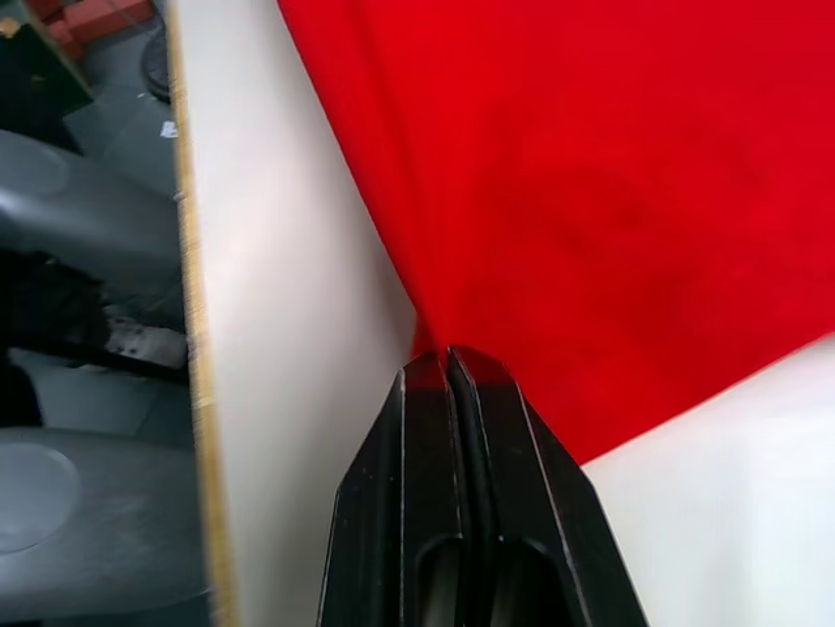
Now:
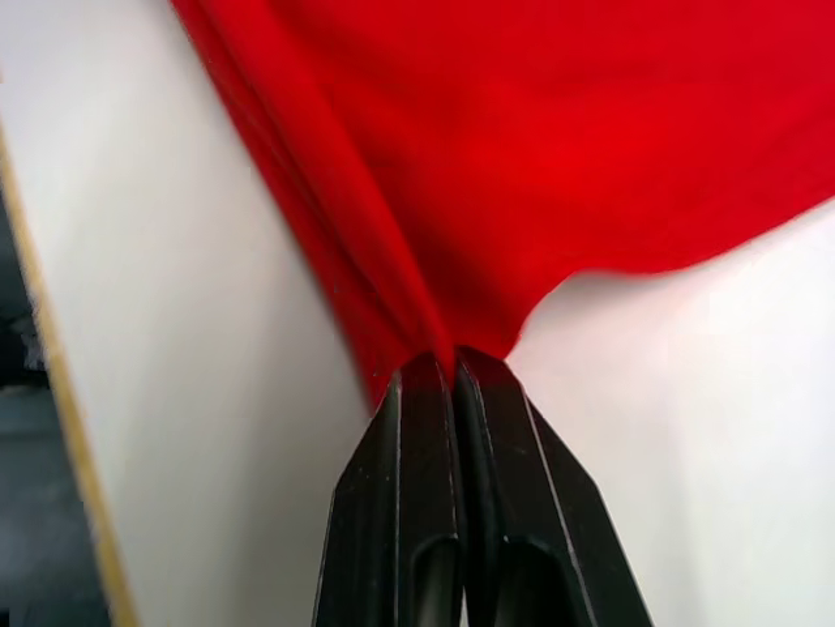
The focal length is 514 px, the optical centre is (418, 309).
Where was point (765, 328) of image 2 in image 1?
out of view
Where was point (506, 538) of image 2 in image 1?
on the gripper
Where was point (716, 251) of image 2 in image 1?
out of view
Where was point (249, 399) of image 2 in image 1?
hidden
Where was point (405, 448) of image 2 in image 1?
on the gripper
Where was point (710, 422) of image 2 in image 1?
out of view
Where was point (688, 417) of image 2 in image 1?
out of view
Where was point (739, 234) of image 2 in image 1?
out of view
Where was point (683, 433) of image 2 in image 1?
out of view
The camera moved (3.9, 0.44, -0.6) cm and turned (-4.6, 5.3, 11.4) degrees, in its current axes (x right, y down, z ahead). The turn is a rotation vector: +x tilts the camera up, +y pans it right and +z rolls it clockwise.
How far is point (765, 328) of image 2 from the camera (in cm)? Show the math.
In image 1: out of view, so can't triangulate
Depth ~ 11.5 cm
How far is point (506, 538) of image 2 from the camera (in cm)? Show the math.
In image 1: it moves with the camera, so can't triangulate
Depth ~ 5.5 cm
